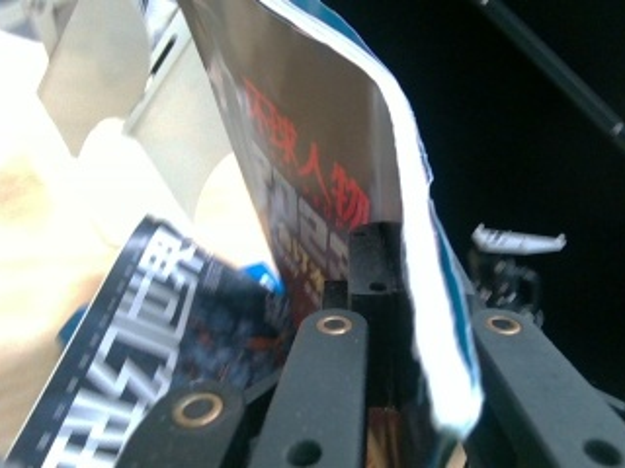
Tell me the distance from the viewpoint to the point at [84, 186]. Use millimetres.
approximately 363 mm
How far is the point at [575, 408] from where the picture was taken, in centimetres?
approximately 5.0 cm
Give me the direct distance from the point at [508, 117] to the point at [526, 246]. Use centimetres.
approximately 88.9 cm
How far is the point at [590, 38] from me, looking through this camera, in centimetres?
approximately 96.5 cm
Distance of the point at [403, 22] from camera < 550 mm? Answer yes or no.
no
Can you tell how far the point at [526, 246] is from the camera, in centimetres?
approximately 37.4 cm
